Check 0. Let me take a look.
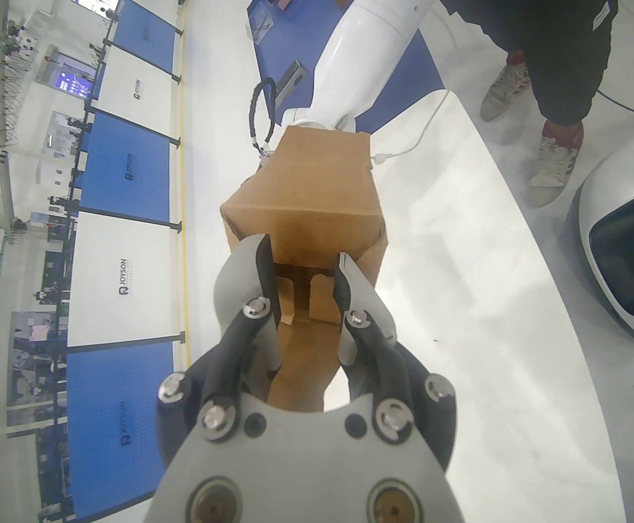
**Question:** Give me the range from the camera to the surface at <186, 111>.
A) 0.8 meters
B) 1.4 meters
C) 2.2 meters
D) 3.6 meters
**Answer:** D) 3.6 meters

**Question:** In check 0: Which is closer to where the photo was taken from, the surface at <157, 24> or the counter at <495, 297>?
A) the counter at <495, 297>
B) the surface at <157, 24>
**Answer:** A) the counter at <495, 297>

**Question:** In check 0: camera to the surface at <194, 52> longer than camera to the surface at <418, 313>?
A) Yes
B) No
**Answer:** A) Yes

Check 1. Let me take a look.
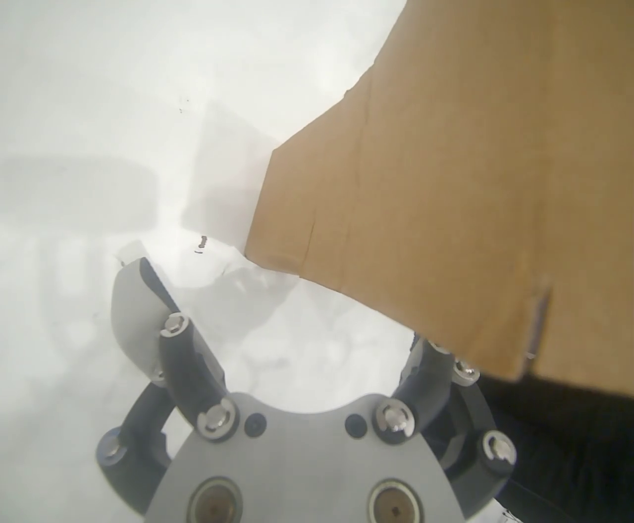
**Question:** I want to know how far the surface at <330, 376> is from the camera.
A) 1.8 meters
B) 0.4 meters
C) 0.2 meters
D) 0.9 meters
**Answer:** C) 0.2 meters

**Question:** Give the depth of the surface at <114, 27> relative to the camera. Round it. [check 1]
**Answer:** 0.1 meters

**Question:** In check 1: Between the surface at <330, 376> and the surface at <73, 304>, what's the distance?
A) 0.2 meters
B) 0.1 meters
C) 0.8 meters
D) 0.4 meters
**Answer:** A) 0.2 meters

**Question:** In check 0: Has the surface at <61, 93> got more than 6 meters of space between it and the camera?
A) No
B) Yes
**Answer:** A) No

